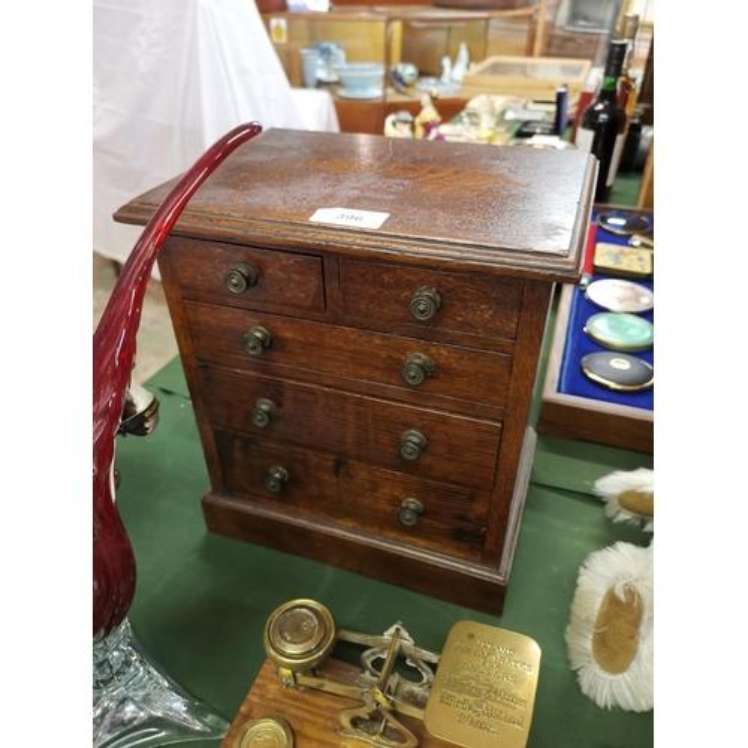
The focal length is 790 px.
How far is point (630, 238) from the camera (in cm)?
126.3
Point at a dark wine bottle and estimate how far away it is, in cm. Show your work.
Location: (605, 123)
Endpoints: (597, 201), (615, 39)
Size in pixels = sqrt((615 - 597)^2 + (201 - 39)^2) = 163 px
Physical size ≈ 25.5 cm
Distance = focal length * physical size / size in pixels = 790 * 25.5 / 163 = 123.6 cm
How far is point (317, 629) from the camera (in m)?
0.774
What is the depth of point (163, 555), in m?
0.918
